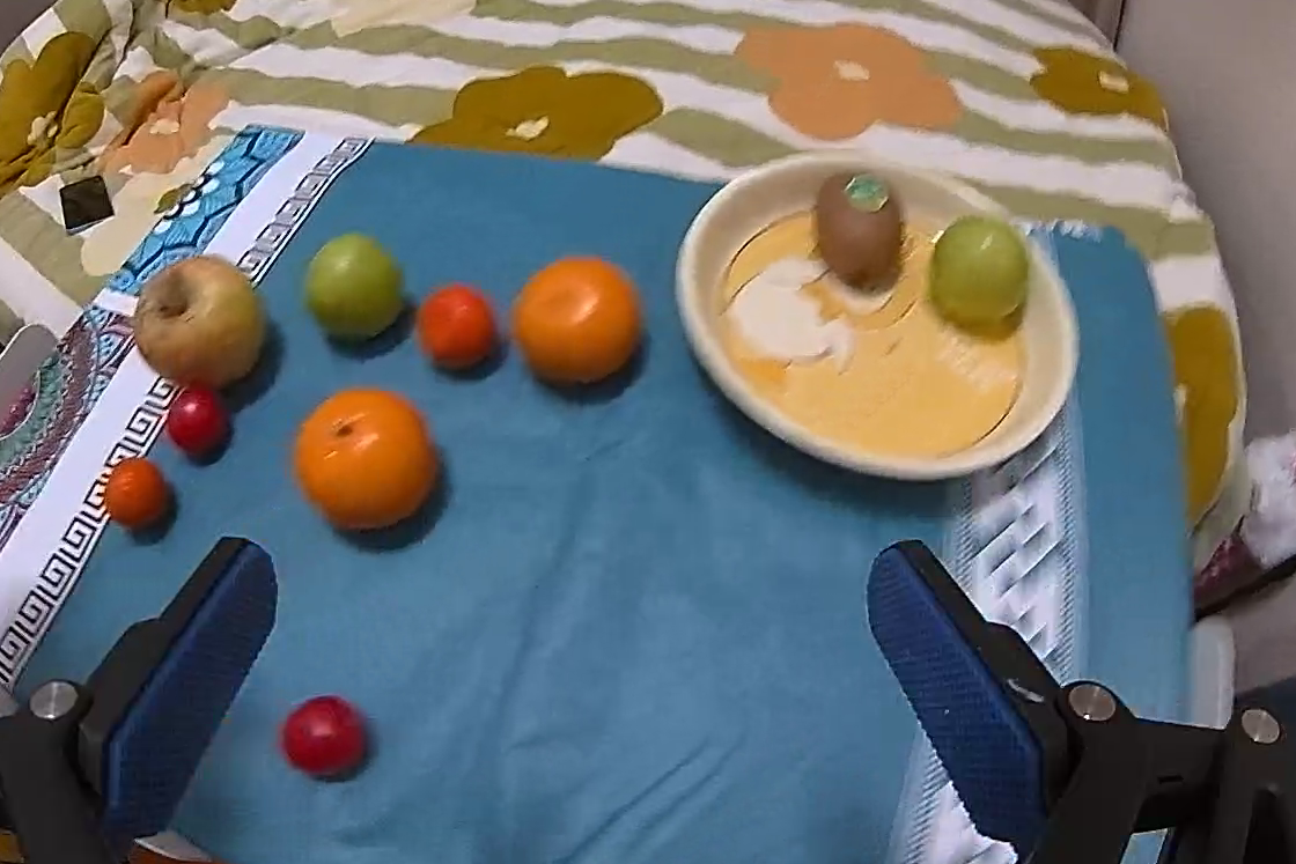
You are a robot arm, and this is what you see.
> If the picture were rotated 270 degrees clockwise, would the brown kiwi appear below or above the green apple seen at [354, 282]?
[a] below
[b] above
b
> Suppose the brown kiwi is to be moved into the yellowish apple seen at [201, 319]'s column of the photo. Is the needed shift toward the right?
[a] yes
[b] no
b
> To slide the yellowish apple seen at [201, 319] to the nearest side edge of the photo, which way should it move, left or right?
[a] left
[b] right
a
